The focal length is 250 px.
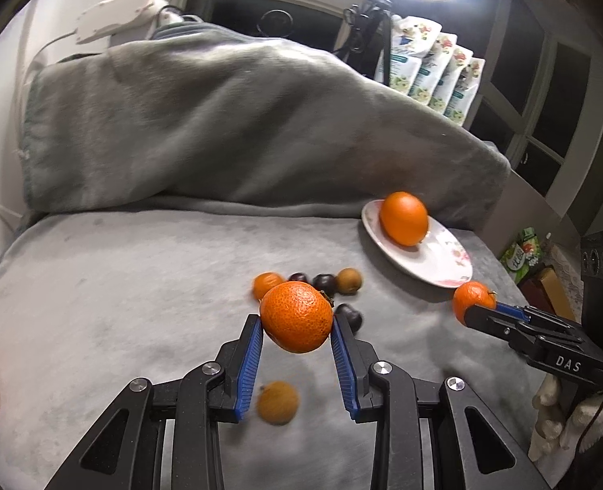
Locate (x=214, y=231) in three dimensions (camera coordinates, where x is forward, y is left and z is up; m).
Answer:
(0.256, 0.095, 0.015)

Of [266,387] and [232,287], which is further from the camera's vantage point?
[232,287]

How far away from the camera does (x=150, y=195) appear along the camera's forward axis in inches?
9.84

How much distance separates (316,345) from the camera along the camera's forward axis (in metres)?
0.108

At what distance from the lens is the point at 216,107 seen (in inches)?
8.09

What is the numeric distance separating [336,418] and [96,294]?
0.719 ft

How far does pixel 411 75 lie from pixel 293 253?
444 mm

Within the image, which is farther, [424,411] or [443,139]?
[443,139]

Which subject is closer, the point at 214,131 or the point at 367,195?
the point at 214,131

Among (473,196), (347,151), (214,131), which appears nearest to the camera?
(214,131)

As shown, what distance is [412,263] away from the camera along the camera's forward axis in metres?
0.304

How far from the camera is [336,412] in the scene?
14.6 cm

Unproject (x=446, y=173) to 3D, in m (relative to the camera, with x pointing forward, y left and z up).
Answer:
(0.354, -0.244, 0.124)

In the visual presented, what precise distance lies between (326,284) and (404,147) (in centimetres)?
22.4

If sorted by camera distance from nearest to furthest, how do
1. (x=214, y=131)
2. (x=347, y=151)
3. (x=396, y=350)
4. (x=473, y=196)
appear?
(x=396, y=350) → (x=214, y=131) → (x=347, y=151) → (x=473, y=196)

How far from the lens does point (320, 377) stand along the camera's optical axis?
0.166m

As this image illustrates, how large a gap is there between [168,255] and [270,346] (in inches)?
5.15

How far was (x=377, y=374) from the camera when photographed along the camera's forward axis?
7.2 centimetres

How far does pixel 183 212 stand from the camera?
0.874 feet

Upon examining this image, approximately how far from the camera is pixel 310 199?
33.0 cm

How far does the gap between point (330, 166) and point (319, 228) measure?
7.9 centimetres

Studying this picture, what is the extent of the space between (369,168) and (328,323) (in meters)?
0.258

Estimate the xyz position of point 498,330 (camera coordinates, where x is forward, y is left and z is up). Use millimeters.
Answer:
(128, -143, -59)
